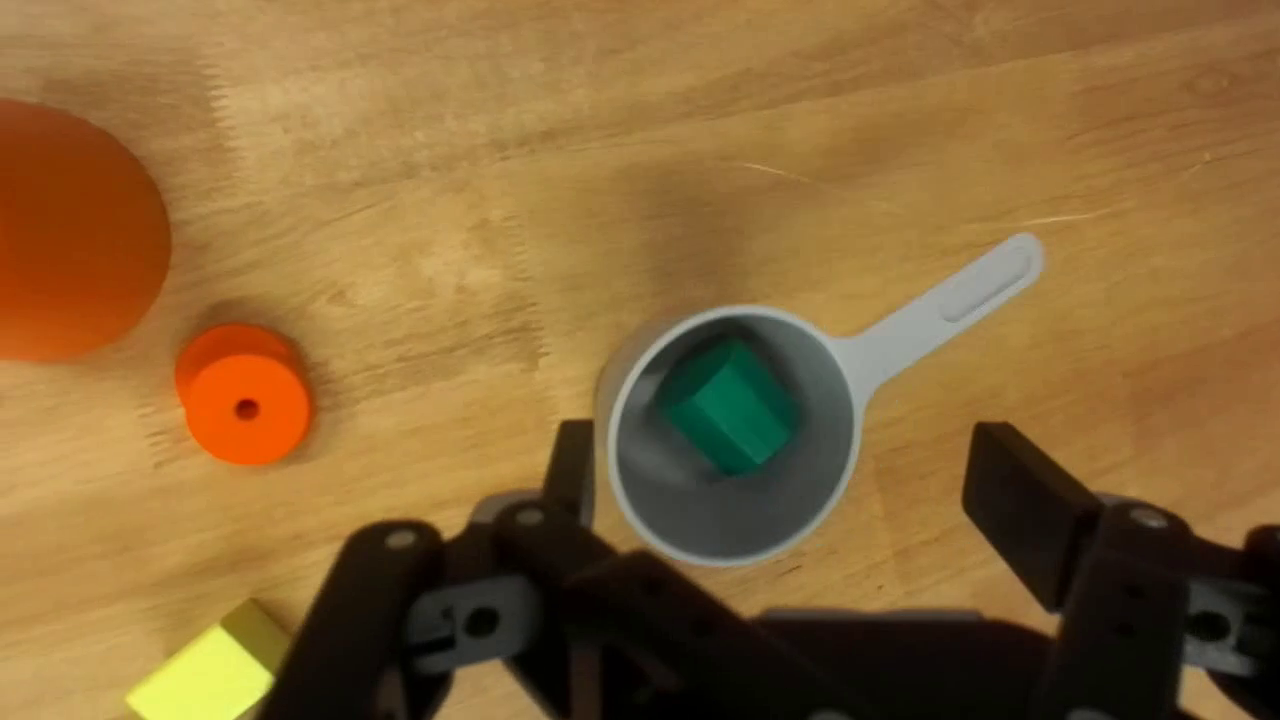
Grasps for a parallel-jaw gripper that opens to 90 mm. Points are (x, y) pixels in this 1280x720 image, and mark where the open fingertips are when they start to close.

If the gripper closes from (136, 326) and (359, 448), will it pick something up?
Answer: No

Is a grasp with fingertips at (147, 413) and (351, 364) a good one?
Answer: Yes

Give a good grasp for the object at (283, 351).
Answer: [[161, 420], [341, 356]]

